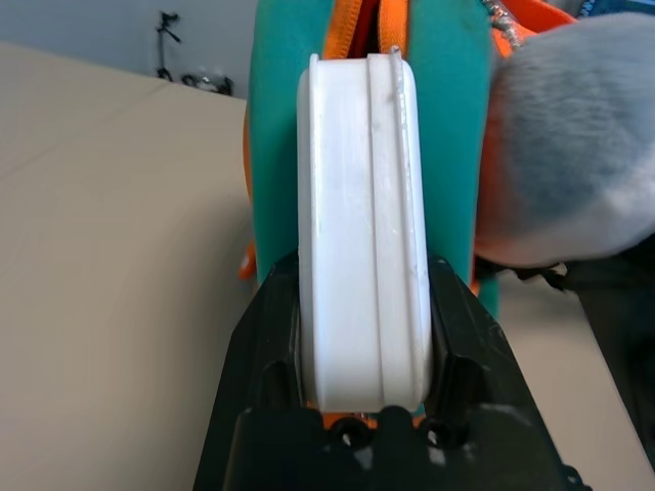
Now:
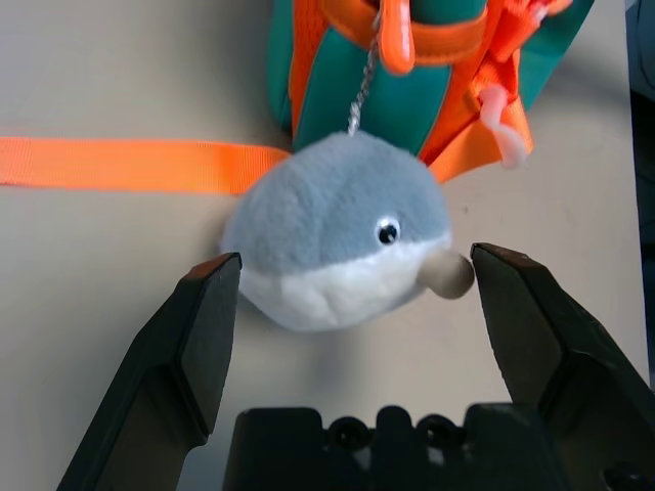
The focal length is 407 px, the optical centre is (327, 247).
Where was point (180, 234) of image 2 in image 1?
out of view
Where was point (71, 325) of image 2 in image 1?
out of view
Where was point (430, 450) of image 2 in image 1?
on the gripper
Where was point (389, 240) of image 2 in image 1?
out of view
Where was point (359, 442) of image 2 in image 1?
on the gripper
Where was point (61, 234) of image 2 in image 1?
out of view
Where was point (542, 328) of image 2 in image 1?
on the gripper
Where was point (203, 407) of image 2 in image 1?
on the gripper
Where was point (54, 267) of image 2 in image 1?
out of view
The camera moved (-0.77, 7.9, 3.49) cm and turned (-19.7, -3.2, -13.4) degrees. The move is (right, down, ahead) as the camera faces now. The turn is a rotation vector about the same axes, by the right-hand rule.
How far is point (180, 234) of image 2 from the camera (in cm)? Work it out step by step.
Match in image 1: out of view, so can't triangulate
Depth by eye ≈ 18.4 cm
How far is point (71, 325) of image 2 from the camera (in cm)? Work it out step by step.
Match in image 1: out of view, so can't triangulate
Depth by eye ≈ 15.3 cm
